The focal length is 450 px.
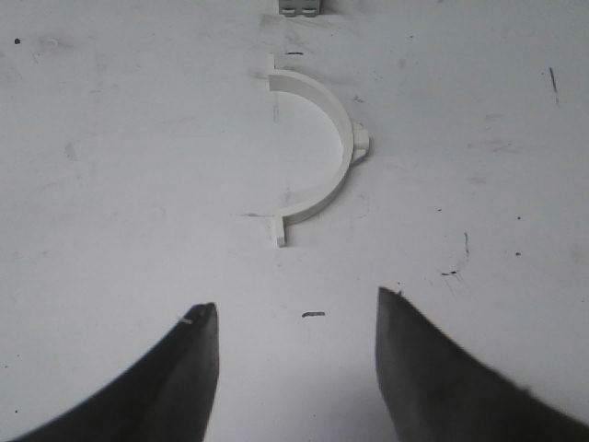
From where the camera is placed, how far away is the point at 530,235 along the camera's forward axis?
0.32m

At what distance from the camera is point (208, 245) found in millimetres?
322

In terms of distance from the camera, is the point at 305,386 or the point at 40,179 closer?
the point at 305,386

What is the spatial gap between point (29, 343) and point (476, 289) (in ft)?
0.98

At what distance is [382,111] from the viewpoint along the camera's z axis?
1.185 feet

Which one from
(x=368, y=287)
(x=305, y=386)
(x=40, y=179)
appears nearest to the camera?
(x=305, y=386)

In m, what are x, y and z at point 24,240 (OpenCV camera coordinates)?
(-0.189, 0.021, 0.323)

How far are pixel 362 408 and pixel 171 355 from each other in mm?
229

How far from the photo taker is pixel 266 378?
0.29 meters

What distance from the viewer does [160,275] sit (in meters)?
0.31

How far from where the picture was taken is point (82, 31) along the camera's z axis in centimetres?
38.9

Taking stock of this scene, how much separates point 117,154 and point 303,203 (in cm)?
14.9

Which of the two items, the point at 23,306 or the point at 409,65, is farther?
the point at 409,65

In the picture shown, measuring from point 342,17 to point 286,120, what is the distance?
0.11 meters

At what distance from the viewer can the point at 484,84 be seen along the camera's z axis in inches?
14.55

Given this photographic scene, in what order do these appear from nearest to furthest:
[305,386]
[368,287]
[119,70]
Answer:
[305,386]
[368,287]
[119,70]

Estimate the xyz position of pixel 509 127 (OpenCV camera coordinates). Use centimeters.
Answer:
(16.9, -6.4, 35.5)

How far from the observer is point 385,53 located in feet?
1.25

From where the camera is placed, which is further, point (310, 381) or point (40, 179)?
point (40, 179)

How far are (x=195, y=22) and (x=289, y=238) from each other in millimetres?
210

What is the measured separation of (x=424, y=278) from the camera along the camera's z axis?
1.026 ft

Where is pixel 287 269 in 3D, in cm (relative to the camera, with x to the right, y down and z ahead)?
(-0.3, 4.1, 31.5)

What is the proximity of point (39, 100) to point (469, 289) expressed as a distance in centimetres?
35.6
